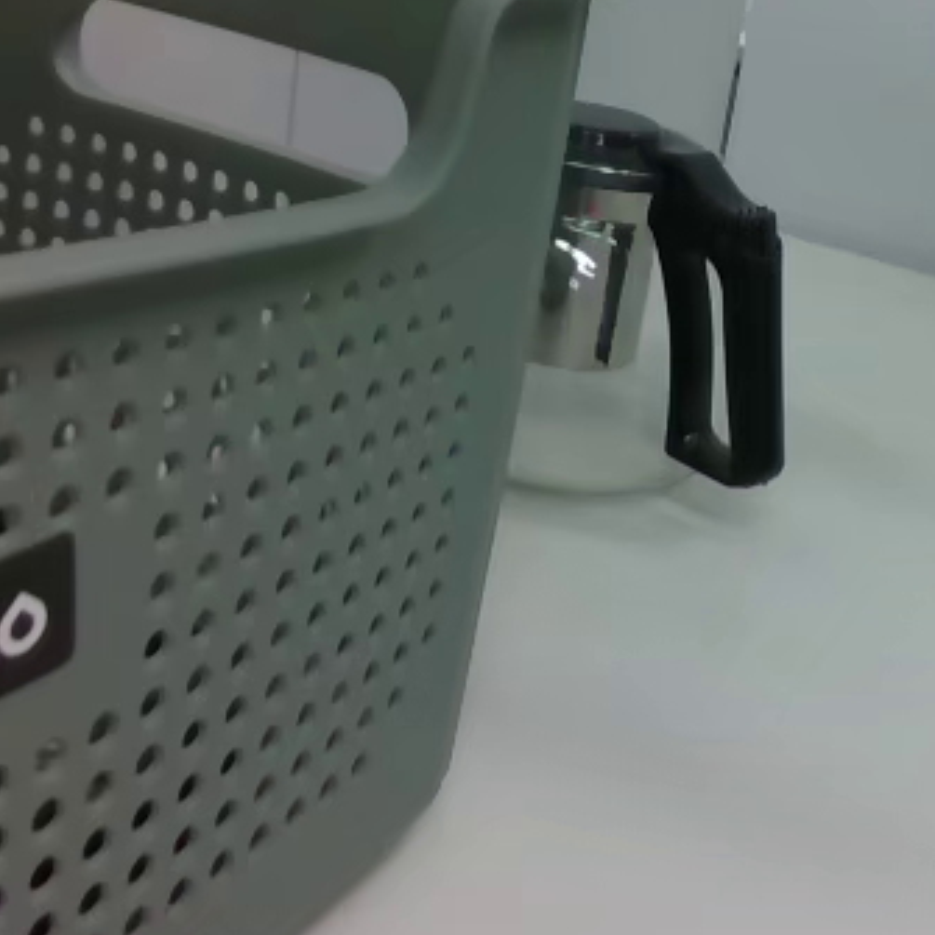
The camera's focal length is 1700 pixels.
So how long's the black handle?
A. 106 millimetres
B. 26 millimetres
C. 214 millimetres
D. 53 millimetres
A. 106 millimetres
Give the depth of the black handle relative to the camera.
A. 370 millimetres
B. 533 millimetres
B. 533 millimetres
